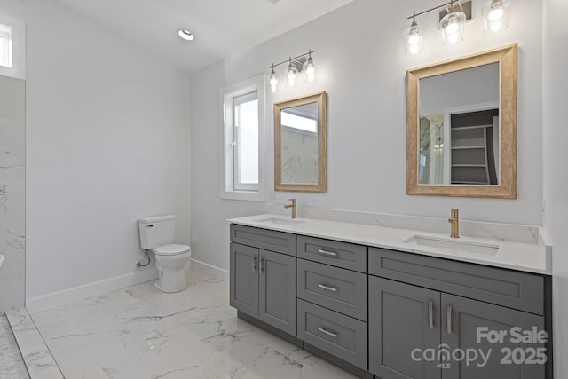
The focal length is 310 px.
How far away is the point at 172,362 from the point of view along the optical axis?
2.00m

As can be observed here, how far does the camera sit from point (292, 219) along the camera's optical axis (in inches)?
106

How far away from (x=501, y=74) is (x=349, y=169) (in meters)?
1.10

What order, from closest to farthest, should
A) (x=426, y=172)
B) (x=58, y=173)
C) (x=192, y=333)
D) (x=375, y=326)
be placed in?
(x=375, y=326), (x=426, y=172), (x=192, y=333), (x=58, y=173)

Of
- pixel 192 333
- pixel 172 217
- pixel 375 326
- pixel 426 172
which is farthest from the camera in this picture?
pixel 172 217

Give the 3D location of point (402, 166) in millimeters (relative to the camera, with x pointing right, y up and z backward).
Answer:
(809, 158, -2111)

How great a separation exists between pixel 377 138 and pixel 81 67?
2.89 metres

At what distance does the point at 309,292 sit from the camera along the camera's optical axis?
2.03m

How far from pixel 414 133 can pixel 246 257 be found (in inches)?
60.9

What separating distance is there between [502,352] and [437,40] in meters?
1.76

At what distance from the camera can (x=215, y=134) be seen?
3.59m

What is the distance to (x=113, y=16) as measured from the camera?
2982mm

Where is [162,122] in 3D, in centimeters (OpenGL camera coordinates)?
(-143, 80, -364)

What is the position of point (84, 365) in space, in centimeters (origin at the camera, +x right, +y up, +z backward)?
(-127, -112, -197)

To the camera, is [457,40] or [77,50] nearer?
[457,40]

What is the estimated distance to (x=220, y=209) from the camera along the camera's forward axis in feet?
11.6

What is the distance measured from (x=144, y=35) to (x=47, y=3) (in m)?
0.81

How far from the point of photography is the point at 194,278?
11.9ft

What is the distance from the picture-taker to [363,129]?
91.0 inches

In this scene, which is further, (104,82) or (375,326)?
(104,82)

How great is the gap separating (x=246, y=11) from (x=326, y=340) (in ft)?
8.63

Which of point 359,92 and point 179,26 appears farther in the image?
point 179,26

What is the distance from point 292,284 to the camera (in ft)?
6.98
